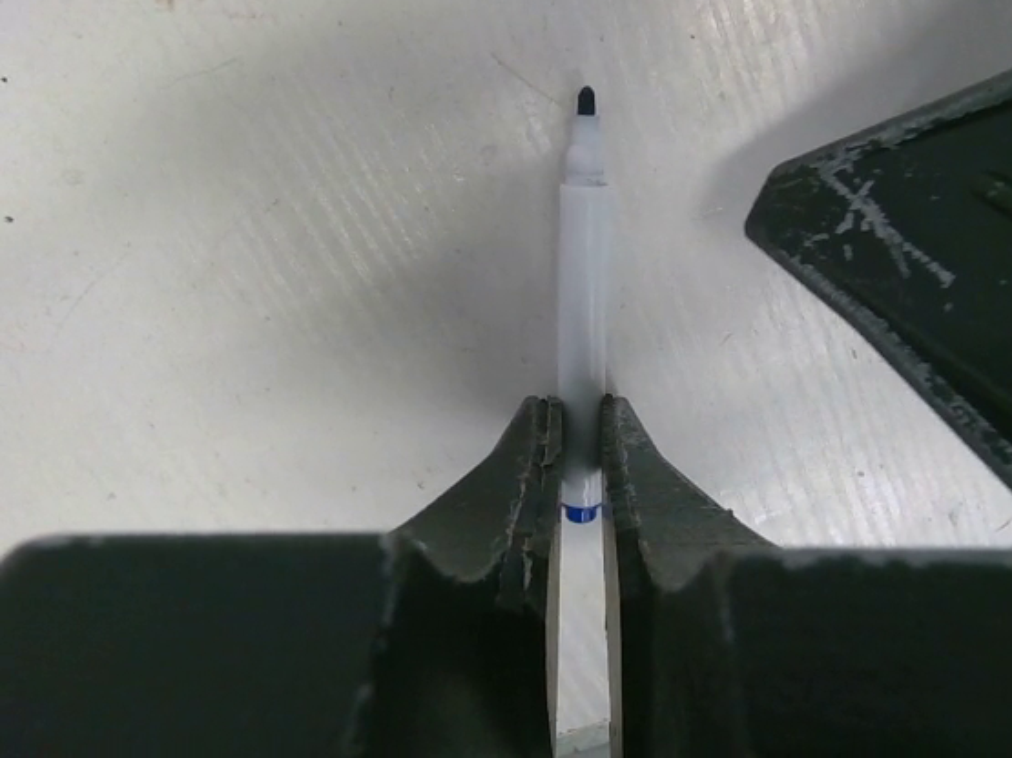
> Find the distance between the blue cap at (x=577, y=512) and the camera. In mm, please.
156 mm
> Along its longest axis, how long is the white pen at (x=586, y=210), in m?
0.09 m
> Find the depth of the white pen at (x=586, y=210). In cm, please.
14 cm
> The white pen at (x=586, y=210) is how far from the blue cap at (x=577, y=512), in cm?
7 cm
